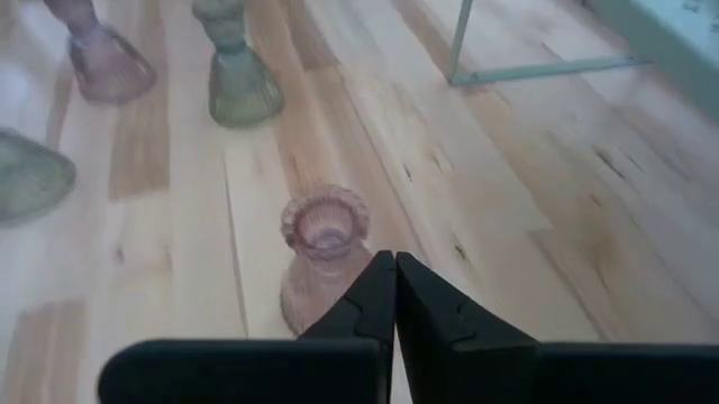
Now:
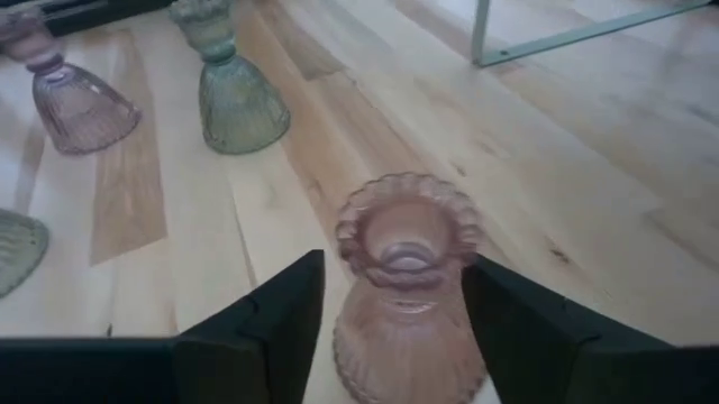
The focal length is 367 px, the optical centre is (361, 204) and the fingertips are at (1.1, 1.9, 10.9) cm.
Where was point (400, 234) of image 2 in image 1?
[326, 222]
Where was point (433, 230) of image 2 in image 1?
[346, 223]
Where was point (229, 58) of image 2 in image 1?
[239, 50]
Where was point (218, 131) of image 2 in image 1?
[221, 106]
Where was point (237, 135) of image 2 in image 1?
[235, 111]
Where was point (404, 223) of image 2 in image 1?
[330, 215]
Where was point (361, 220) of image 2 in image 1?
[300, 212]
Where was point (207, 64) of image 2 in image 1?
[219, 52]
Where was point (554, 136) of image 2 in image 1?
[489, 159]
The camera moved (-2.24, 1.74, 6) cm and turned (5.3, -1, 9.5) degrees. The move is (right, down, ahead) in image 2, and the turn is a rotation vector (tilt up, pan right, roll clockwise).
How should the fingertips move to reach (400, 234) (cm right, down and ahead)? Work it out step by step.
Same point in image 1: (326, 222)
Lens distortion: small
Corrected for the turn = (326, 222) rotated by (-5.3, 1, -9.5) degrees = (338, 261)
Shift in x = 338 − 400 = -62 px
Pixels from centre = 338 − 361 = -23 px
Depth = (focal length × move right − pixels from centre × move ahead) / shift = (367 × (-2.24) − (-23) × 6) / (-62) = (-822.08 − (-138)) / (-62) = -684.08 / (-62) = 11.0 cm
Right of the camera = (x − centre x) × depth / focal length = (400 − 361) × 11.0 / 367 = 1.2 cm
Down from the camera = (y − centre y) × depth / focal length = (234 − 204) × 11.0 / 367 = 0.9 cm
Offset = (right, down, depth) − fingertips = (1.2, 0.9, 11.0) − (1.1, 1.9, 10.9) = (0.1, -1.0, 0.1) cm
If I closed now, would that point be between the fingertips? yes
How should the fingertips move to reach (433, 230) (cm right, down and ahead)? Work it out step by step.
Same point in image 1: (346, 223)
Lens distortion: small
Corrected for the turn = (346, 223) rotated by (-5.3, 1, -9.5) degrees = (358, 259)
Shift in x = 358 − 433 = -75 px
Pixels from centre = 358 − 361 = -3 px
Depth = (focal length × move right − pixels from centre × move ahead) / shift = (367 × (-2.24) − (-3) × 6) / (-75) = (-822.08 − (-18)) / (-75) = -804.08 / (-75) = 10.7 cm
Right of the camera = (x − centre x) × depth / focal length = (433 − 361) × 10.7 / 367 = 2.1 cm
Down from the camera = (y − centre y) × depth / focal length = (230 − 204) × 10.7 / 367 = 0.8 cm
Offset = (right, down, depth) − fingertips = (2.1, 0.8, 10.7) − (1.1, 1.9, 10.9) = (1.0, -1.1, -0.2) cm
If I closed now, would that point be between the fingertips? maybe
